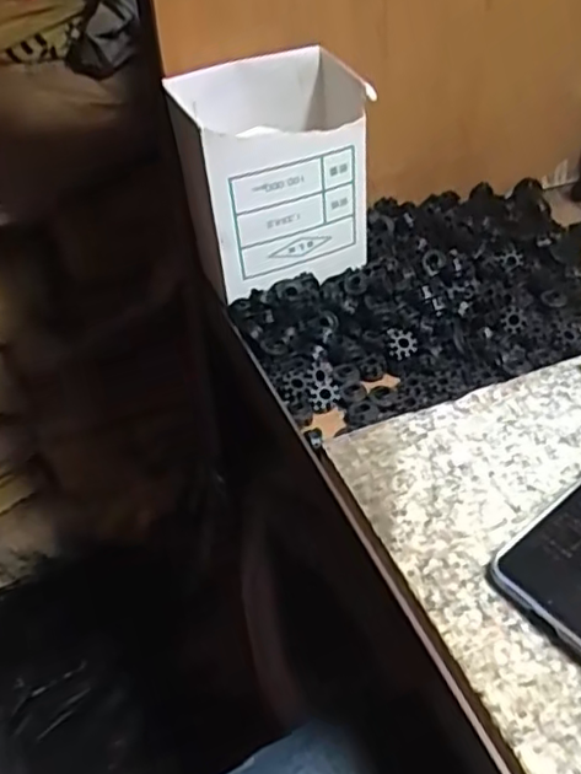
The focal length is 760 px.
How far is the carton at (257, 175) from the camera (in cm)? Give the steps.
Opposite edges: (273, 54), (321, 282)
Real size ≈ 16.6 cm
Size in pixels = √((321 − 273)² + (282 − 54)²) = 233 px
Depth = focal length × real size ÷ size in pixels = 760 × 16.6 ÷ 233 = 54.1 cm
